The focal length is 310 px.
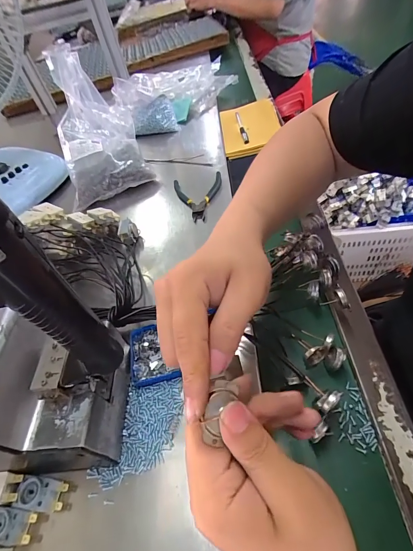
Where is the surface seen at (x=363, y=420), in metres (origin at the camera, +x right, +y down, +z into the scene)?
(0.158, 0.146, 0.312)

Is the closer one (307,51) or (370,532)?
(370,532)

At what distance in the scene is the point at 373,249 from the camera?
1131 millimetres

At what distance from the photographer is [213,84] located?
2.743 feet

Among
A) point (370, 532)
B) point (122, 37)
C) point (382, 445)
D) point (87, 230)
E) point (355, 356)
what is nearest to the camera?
point (370, 532)

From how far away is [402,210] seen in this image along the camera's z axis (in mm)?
1058

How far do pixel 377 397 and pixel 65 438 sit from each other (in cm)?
30.2

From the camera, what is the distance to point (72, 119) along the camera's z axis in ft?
2.165

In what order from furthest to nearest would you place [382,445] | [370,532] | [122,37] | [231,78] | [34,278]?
[122,37]
[231,78]
[382,445]
[370,532]
[34,278]

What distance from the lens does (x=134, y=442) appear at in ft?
1.048

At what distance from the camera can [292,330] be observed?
0.356 meters

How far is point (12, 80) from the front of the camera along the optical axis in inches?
35.89

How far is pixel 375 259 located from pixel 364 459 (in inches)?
40.67

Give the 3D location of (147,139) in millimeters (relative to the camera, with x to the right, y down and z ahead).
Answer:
(-146, -340, 775)

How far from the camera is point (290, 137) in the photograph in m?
0.351

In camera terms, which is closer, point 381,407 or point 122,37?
point 381,407

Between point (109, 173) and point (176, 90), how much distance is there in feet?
1.376

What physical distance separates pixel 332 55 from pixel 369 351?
2.596 m

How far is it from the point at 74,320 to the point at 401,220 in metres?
1.143

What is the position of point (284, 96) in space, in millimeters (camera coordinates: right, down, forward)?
(399, -914, 1586)

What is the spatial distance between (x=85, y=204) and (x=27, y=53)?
621 mm

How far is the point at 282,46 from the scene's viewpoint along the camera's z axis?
4.466 ft
